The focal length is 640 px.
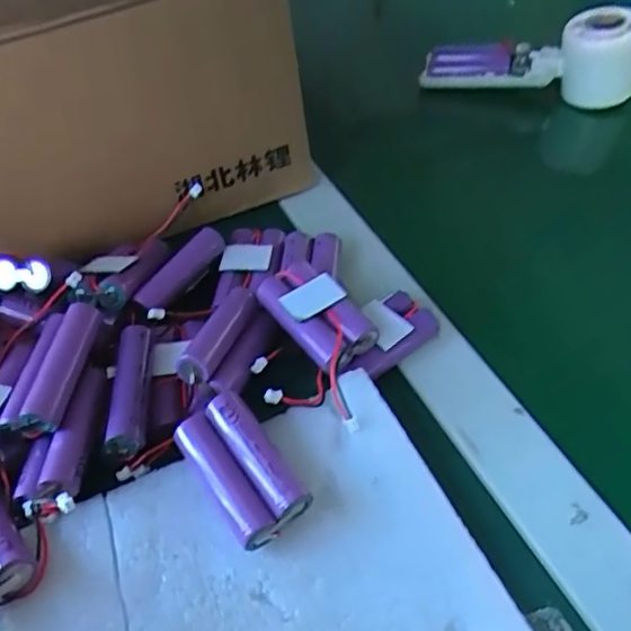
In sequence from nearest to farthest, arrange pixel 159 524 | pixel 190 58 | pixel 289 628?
pixel 289 628, pixel 159 524, pixel 190 58

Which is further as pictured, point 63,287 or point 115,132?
point 115,132

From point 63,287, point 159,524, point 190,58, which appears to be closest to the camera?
point 159,524

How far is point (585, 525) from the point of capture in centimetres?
28.6

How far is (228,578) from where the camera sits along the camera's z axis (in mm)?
273

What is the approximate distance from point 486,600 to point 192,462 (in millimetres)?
145

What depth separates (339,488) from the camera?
292 mm

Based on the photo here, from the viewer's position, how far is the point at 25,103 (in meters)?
0.377

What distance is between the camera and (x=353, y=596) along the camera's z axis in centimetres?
26.4

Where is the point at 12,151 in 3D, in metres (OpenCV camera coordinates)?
(-0.202, -0.109, 0.429)

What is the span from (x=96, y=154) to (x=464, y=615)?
1.265ft

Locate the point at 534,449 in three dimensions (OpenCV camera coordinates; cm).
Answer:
(10.7, 6.5, 31.3)

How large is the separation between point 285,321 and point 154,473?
0.100 m

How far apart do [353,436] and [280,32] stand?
10.83 inches

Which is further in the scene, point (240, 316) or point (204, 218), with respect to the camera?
point (204, 218)

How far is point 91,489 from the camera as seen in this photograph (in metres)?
0.307

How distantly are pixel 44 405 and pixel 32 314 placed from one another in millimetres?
71

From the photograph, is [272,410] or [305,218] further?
[305,218]

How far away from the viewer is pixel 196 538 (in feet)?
0.942

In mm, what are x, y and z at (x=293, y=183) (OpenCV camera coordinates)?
(-15, -92, 447)

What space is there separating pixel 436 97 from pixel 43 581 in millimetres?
469

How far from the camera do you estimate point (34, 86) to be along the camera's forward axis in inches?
14.06

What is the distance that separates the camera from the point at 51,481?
0.289m
